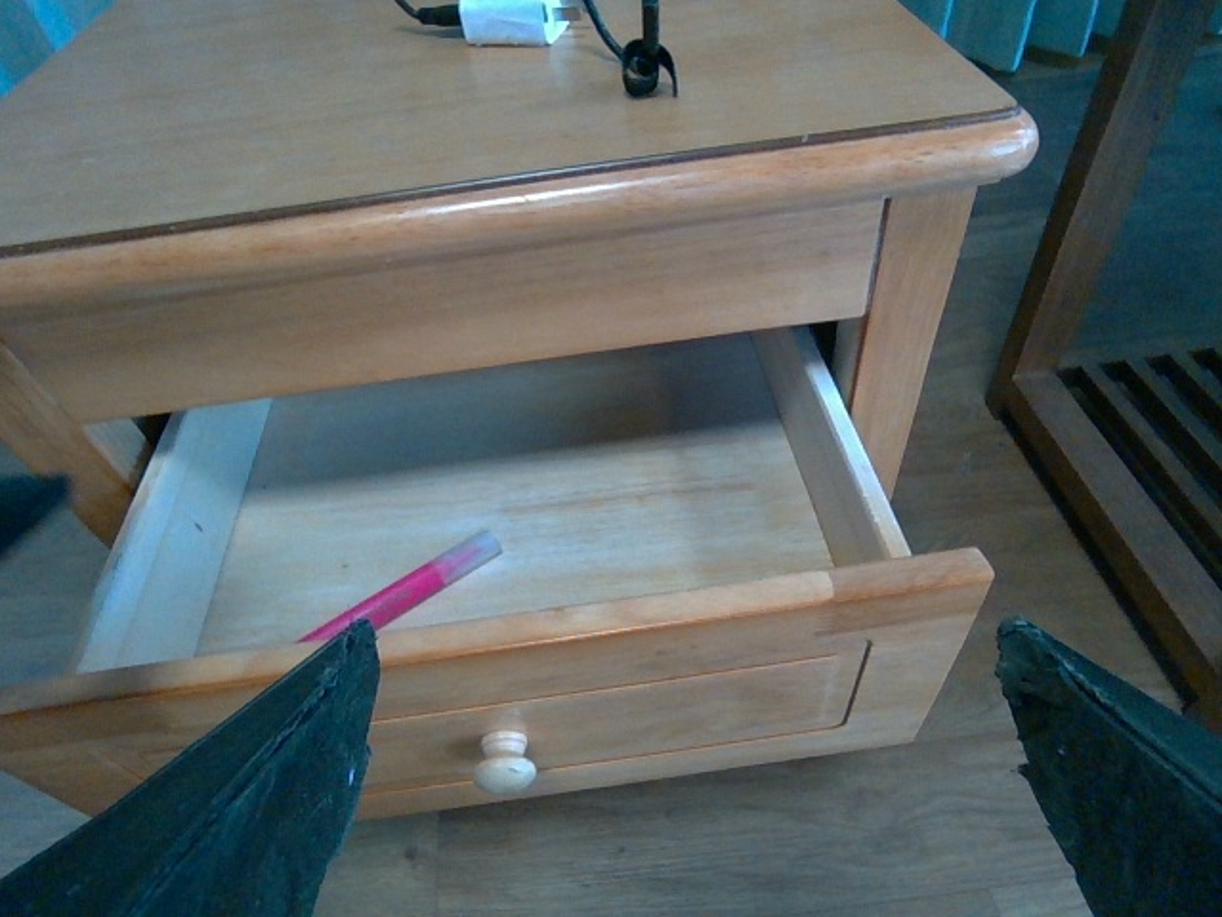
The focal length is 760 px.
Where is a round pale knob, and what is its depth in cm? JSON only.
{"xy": [505, 761], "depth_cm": 29.3}
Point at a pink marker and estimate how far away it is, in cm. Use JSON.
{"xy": [401, 589], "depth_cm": 39.4}
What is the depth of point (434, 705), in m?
0.284
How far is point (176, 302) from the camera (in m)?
0.306
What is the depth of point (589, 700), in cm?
29.2
